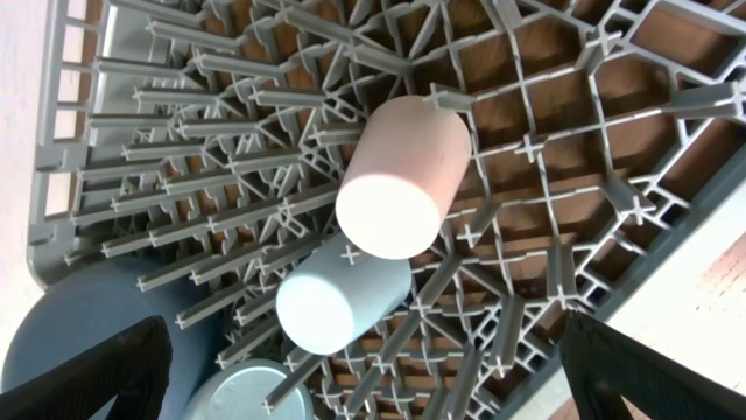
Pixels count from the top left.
sideways offset of the pink cup at <413, 152> from fingertips - Right by 2.2 cm
the pink cup at <413, 152> approach depth from the gripper tips - 12.3 cm
the pink cup at <413, 152> vert. offset from the gripper axis, wrist cam - Up by 1.5 cm
